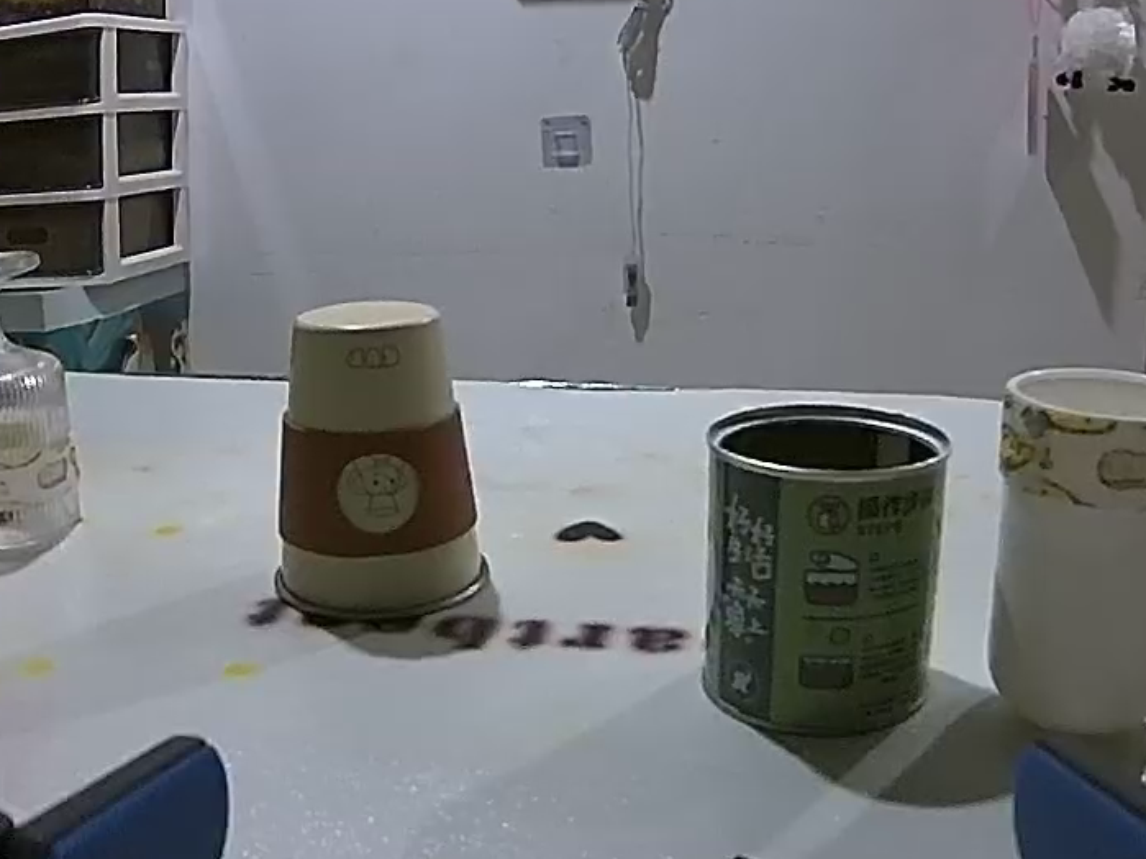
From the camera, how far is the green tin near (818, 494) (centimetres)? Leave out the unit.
32.9
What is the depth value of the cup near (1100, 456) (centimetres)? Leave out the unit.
30.7
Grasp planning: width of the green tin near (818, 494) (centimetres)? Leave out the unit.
6.6
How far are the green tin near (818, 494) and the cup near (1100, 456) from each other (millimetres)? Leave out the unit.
77
